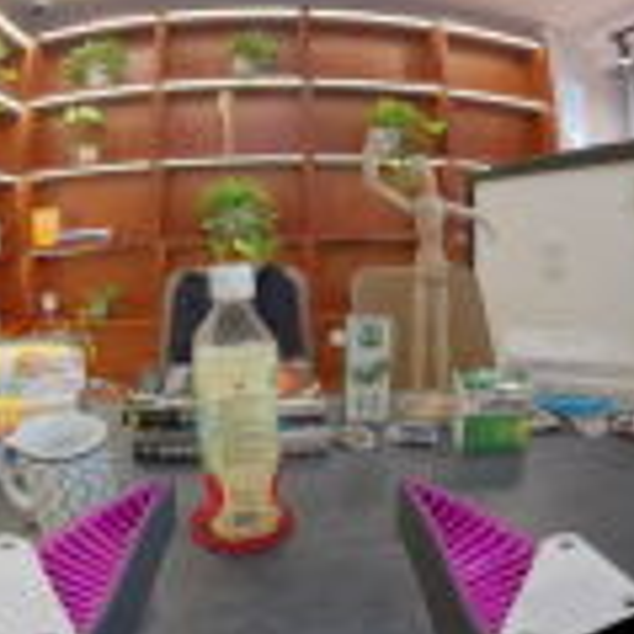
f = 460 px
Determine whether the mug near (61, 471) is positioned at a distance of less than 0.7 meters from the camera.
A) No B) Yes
B) Yes
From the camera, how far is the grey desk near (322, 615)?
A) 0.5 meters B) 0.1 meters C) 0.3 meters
C) 0.3 meters
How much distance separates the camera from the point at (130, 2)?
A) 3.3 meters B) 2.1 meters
B) 2.1 meters
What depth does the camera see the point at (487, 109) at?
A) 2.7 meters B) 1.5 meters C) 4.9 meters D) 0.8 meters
A) 2.7 meters
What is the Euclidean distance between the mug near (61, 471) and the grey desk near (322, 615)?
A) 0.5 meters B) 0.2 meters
B) 0.2 meters
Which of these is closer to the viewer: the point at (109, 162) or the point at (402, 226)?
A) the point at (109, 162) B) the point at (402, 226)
A) the point at (109, 162)
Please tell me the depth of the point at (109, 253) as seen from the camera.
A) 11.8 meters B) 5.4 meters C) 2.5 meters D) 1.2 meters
C) 2.5 meters
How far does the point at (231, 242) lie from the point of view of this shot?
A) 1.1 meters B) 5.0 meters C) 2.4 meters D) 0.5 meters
C) 2.4 meters
